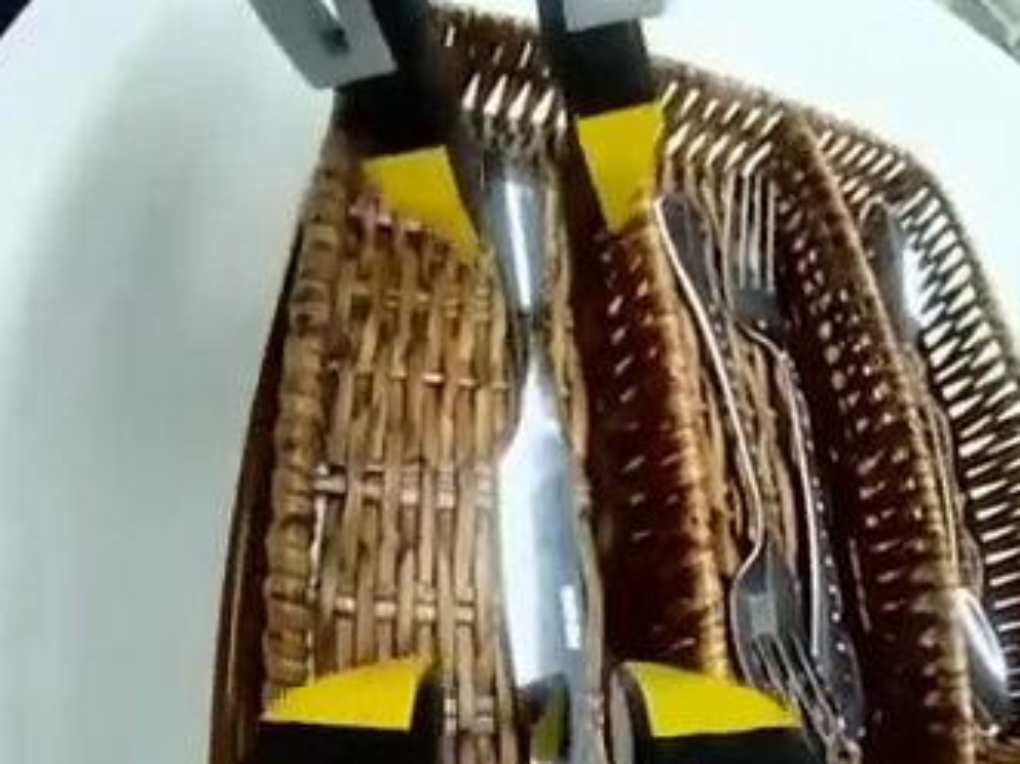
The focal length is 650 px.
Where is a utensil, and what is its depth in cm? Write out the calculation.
Pixel: (553, 623)
Edges: (494, 505), (577, 498)
Span in the image = √((577 − 494)² + (505 − 498)²) = 83 px
Actual span ≈ 2.2 cm
Depth = focal length × actual span / span in the image = 650 × 2.2 / 83 = 17.2 cm
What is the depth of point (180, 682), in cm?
13.3
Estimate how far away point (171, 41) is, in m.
0.227
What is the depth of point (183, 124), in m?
0.208
